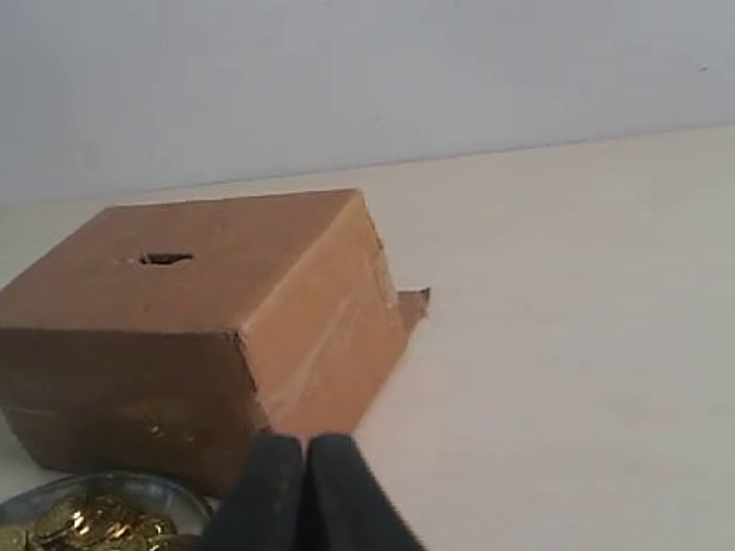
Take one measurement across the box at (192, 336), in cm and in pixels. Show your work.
Real size ~ 24.0 cm
Edges: (12, 425), (381, 245)
Size in the image = sqrt((381 - 12)**2 + (425 - 245)**2) = 411 px
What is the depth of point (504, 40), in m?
0.679
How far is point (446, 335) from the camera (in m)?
0.538
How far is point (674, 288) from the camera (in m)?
0.510
